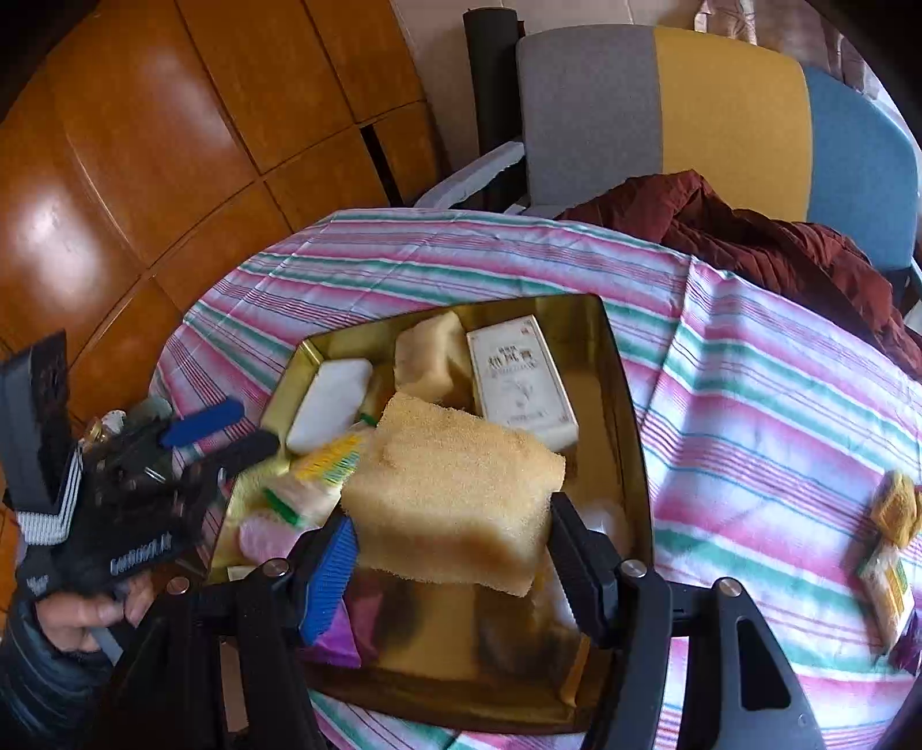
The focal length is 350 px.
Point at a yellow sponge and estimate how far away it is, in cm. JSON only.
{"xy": [446, 498], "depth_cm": 10.0}
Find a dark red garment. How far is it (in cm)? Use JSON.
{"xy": [641, 209], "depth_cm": 39.8}
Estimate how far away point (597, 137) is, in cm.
63.4
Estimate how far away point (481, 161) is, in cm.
71.6
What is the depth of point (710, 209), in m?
0.362
